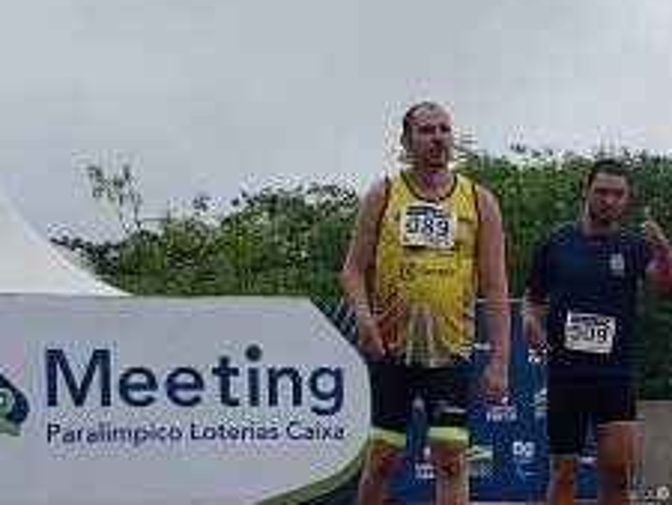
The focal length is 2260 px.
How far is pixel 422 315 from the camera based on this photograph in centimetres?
841

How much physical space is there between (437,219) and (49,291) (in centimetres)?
1922

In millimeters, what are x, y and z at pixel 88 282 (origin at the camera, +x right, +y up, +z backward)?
(-2964, -365, -27911)

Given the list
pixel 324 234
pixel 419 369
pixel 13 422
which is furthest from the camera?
pixel 324 234

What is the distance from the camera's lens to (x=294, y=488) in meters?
22.0

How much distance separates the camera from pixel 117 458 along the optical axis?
21.5 metres

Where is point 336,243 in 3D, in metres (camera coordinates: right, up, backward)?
(0.02, 0.25, -64.76)

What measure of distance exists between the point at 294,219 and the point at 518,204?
11020mm

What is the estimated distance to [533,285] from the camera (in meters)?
9.68

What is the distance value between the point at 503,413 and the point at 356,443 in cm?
169

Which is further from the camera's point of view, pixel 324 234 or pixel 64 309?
pixel 324 234

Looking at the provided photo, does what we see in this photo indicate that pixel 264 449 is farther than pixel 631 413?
Yes

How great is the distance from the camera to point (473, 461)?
2262cm

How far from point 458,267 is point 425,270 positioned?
0.15m

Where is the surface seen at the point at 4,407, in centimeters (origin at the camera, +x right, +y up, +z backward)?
(-302, -143, -2132)

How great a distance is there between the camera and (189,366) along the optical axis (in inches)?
864

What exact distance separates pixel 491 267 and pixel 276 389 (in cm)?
1363

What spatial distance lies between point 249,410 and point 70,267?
663 centimetres

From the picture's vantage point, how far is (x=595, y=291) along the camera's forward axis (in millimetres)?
9352

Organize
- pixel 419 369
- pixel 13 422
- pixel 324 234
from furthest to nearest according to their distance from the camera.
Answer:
pixel 324 234 → pixel 13 422 → pixel 419 369

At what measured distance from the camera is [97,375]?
2165cm

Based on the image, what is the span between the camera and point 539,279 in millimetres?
9610

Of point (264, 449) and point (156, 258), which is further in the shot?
point (156, 258)
